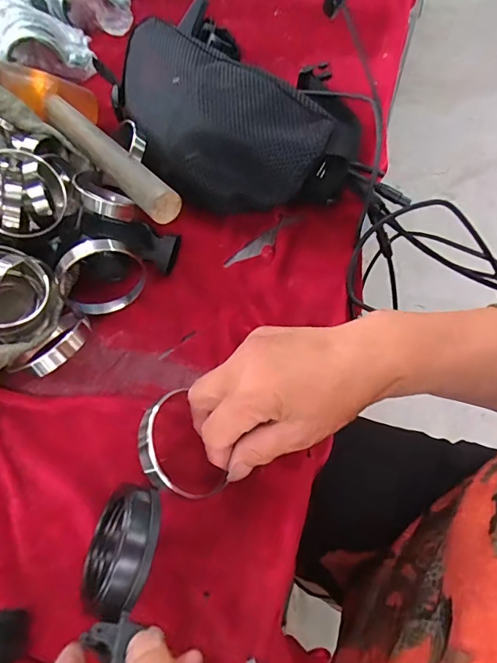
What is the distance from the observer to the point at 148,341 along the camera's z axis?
0.374m

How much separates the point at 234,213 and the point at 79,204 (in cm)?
14.0

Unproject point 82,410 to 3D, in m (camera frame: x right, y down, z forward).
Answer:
(-0.127, 0.060, 0.338)

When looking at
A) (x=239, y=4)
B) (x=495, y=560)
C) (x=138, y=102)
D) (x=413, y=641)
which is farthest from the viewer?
(x=239, y=4)

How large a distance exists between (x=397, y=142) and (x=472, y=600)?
1768mm

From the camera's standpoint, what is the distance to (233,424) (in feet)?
0.853

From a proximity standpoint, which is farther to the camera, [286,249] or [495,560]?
[286,249]

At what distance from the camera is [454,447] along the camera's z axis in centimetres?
45.6

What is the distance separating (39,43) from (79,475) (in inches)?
21.09

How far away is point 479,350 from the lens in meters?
0.265

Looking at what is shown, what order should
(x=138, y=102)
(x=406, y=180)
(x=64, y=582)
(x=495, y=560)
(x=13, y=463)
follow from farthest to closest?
(x=406, y=180) → (x=138, y=102) → (x=13, y=463) → (x=64, y=582) → (x=495, y=560)

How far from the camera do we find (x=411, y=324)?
0.274 metres

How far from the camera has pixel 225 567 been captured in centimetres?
27.0

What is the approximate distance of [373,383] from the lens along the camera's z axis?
10.16 inches

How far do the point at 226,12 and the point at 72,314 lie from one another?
2.196ft

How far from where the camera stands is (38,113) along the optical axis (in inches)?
18.42

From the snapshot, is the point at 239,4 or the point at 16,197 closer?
the point at 16,197

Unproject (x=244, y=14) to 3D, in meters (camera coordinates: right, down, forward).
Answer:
(-0.007, -0.526, 0.737)

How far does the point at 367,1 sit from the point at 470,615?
72.6cm

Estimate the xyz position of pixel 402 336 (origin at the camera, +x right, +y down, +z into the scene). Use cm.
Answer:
(9.3, 0.3, 26.8)

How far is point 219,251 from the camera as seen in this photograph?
0.417 metres

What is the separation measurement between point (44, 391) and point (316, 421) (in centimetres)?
22.8
